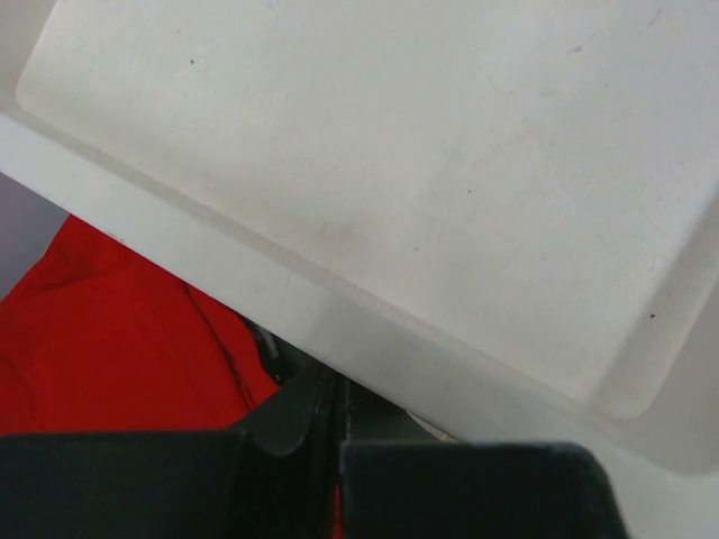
What distance separates the spot at pixel (630, 448) from the camera? Roughly is fine. Don't use digits.
Answer: nine centimetres
Which is the closer of the two, the spot at pixel (511, 135) or the spot at pixel (85, 393)?
Answer: the spot at pixel (511, 135)
Which has the larger distance to the camera, the spot at pixel (45, 58) or the spot at pixel (610, 42)?
Answer: the spot at pixel (45, 58)
Find the real distance, not the image one, between the spot at pixel (85, 393) and the spot at pixel (630, 448). Roughly is fine. Don't use digits.
Answer: thirty-three centimetres
The spot at pixel (434, 400) — depth? Roughly is fine. Don't use digits.
Answer: ten centimetres
Tell me the distance from the viewpoint to the spot at pixel (652, 303). Roughly is fine. Don't use digits.
Answer: eleven centimetres
